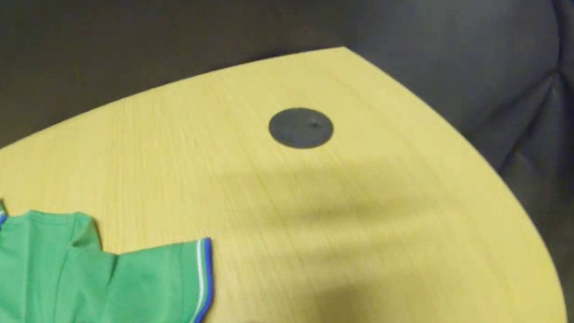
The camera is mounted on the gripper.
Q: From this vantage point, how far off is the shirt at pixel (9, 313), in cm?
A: That's 11.3 centimeters.
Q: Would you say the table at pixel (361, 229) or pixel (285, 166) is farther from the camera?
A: It's pixel (285, 166).
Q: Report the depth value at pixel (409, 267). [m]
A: Roughly 0.166 meters from the viewpoint.
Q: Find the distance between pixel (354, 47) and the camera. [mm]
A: 377 millimeters, roughly.
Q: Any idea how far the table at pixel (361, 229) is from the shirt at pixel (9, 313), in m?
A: 0.261 meters
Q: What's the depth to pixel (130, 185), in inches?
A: Roughly 8.3 inches.
